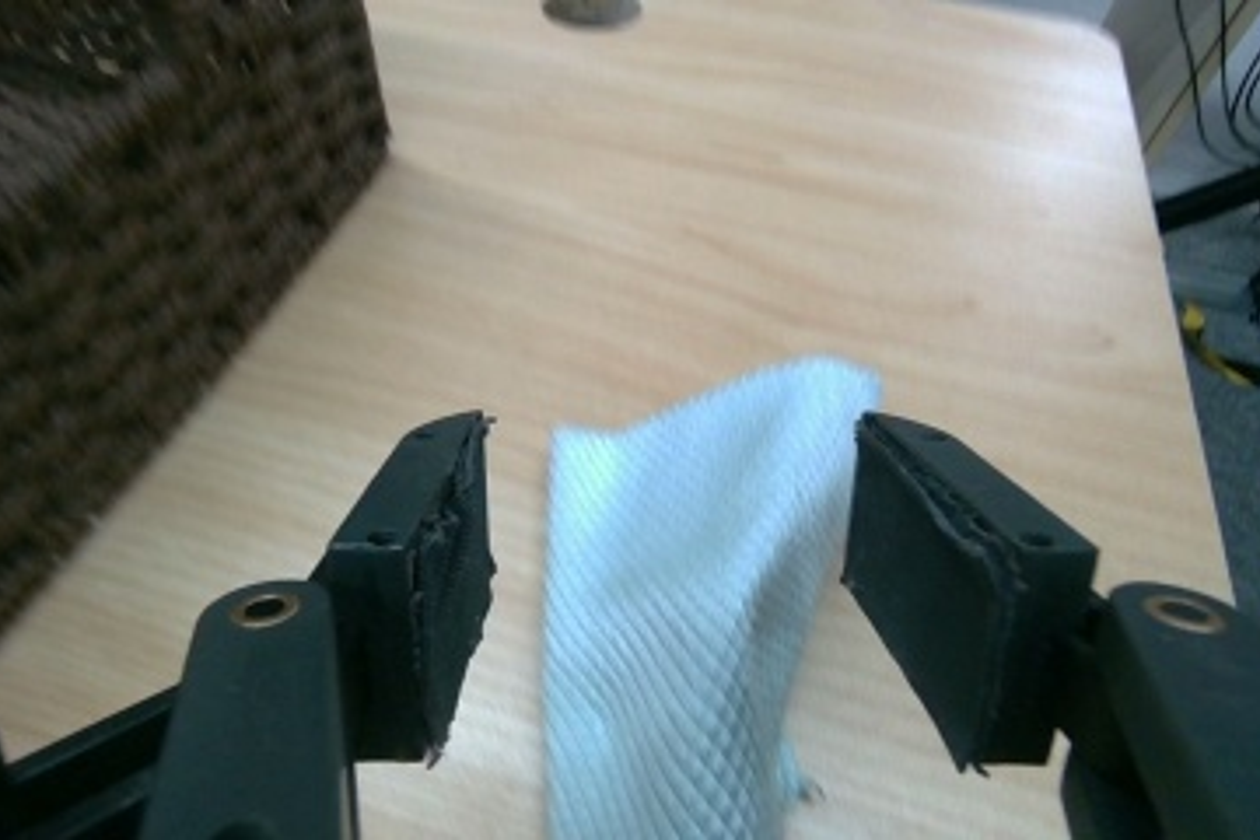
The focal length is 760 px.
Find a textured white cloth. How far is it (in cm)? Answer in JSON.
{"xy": [701, 498], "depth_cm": 16.8}
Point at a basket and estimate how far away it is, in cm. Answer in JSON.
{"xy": [124, 148], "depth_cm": 17.2}
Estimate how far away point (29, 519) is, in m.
0.170
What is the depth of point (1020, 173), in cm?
29.4
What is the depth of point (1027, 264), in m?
0.260
